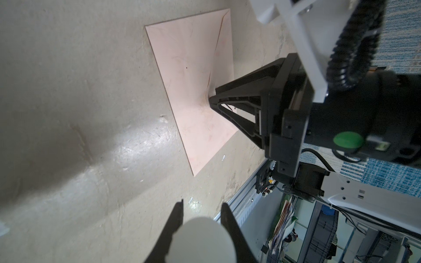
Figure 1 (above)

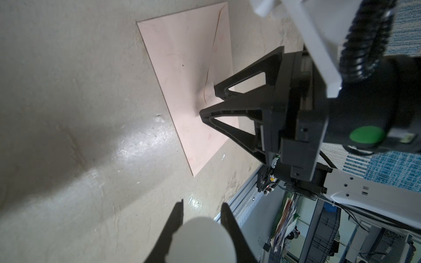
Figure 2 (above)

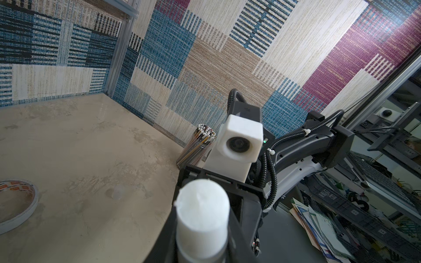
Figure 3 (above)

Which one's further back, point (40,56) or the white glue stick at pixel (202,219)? Point (40,56).
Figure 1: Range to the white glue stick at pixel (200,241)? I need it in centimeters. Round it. Around 5 cm.
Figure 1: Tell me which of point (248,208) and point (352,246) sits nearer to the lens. Point (248,208).
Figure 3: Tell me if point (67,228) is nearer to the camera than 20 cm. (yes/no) No.
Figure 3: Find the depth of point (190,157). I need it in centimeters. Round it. Around 57 cm.
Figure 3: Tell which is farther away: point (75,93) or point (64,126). Point (75,93).
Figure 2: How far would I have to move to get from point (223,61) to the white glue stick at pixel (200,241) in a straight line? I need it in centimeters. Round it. Around 18 cm.
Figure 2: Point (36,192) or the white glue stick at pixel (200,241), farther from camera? Point (36,192).
